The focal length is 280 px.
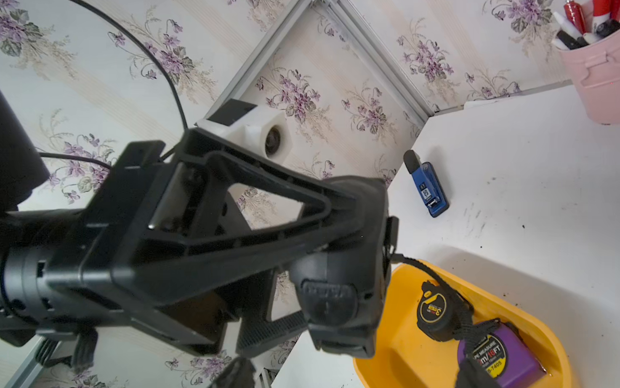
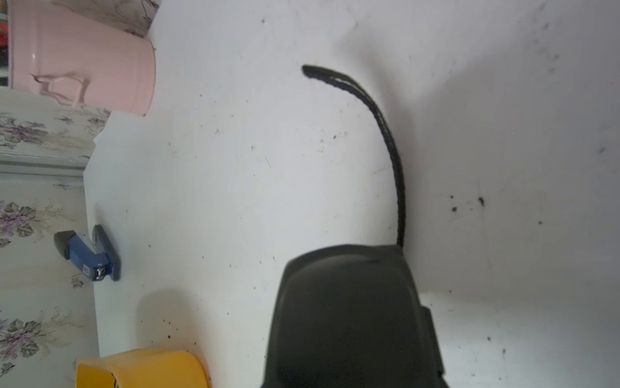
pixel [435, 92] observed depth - 126 mm
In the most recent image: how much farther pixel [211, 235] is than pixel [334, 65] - 106 mm
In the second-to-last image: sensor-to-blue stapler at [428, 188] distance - 479 mm
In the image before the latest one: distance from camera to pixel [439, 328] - 308 mm
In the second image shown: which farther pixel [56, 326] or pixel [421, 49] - pixel [56, 326]
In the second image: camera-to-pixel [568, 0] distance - 93 mm
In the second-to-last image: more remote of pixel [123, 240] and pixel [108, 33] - pixel [108, 33]
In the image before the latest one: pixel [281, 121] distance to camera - 207 mm
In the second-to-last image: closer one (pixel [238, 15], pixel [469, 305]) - pixel [469, 305]
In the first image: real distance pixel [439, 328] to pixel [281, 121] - 279 mm
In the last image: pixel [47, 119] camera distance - 594 mm
